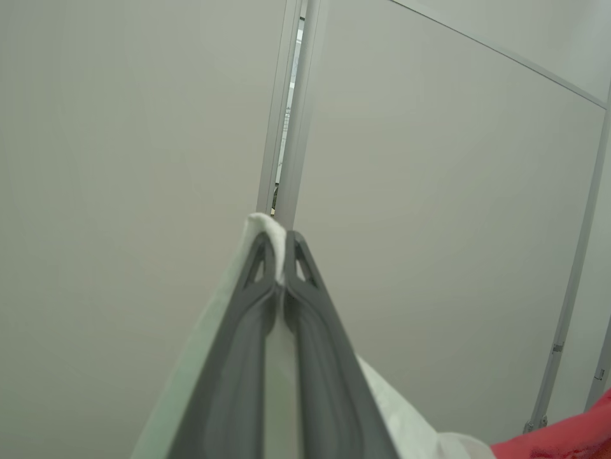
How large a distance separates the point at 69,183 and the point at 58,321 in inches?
8.40

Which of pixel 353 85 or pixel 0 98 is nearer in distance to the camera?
pixel 0 98

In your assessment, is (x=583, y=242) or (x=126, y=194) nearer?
(x=126, y=194)

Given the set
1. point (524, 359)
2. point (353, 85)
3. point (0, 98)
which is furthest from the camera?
point (524, 359)

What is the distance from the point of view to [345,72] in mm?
598

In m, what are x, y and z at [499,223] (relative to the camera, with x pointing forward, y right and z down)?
(0.834, 0.505, -0.017)

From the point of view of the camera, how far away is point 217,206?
0.537 metres

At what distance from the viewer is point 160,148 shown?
48.4 centimetres

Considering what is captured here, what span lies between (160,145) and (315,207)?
298 millimetres

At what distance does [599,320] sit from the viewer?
1.080 meters

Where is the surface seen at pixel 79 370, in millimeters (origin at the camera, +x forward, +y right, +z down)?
(480, -362, 228)

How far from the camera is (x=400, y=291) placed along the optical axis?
735 millimetres

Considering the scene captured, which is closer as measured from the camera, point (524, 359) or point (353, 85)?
point (353, 85)

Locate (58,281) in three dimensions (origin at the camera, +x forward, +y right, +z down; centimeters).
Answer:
(45.0, -37.5, 7.9)

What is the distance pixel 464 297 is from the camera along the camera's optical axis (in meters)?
0.823

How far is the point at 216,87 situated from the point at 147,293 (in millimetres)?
363

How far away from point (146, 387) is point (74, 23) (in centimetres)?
58.4

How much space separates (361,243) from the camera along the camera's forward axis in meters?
0.673

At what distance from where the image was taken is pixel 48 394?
464mm

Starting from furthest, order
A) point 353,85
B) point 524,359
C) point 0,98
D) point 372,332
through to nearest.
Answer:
1. point 524,359
2. point 372,332
3. point 353,85
4. point 0,98

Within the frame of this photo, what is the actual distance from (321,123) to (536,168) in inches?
25.63

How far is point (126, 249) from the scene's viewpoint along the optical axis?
48.5 centimetres

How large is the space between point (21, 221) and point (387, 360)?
75.7cm
